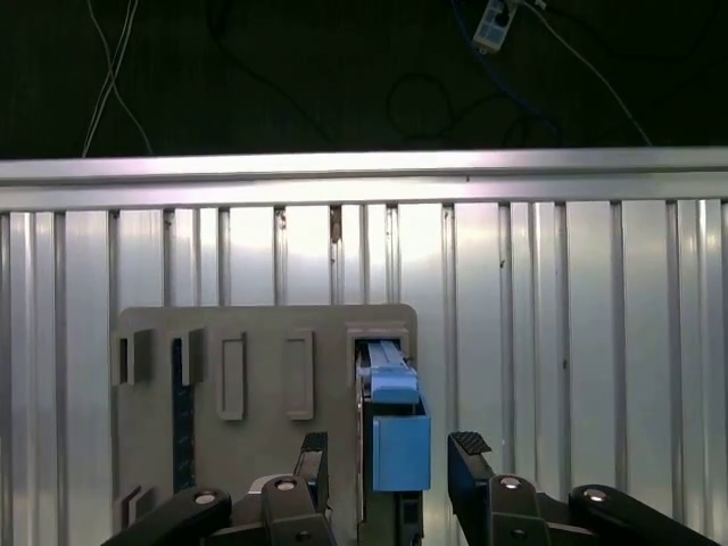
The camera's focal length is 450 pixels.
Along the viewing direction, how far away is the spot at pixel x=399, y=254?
32.0 centimeters

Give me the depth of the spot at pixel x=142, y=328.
31.3 centimeters

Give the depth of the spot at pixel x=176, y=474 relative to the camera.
28.8 centimeters

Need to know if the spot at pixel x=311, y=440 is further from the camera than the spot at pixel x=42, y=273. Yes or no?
no

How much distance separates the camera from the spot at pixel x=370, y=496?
16.3 centimeters

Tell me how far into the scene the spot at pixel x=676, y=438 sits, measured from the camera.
31.6 centimeters

